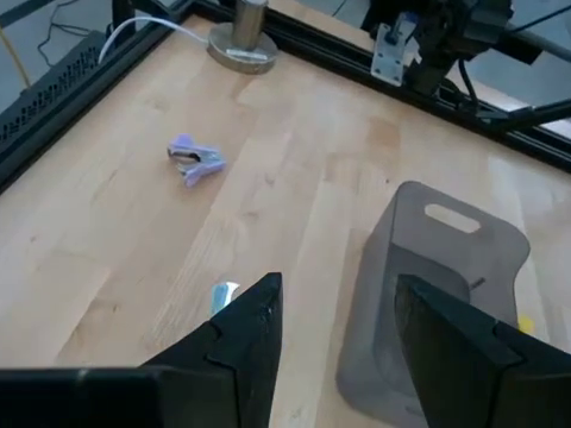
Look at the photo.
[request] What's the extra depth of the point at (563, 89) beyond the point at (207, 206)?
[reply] About 226.4 centimetres
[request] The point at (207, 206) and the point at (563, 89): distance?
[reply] About 317.4 centimetres
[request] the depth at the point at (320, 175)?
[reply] About 44.4 centimetres
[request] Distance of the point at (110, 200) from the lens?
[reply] About 35.0 centimetres
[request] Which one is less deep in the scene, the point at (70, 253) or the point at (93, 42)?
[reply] The point at (70, 253)
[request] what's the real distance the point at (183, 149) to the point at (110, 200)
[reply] About 8.4 centimetres
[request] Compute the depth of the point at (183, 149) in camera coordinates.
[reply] About 38.3 centimetres
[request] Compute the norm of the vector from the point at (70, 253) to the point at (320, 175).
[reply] About 26.1 centimetres
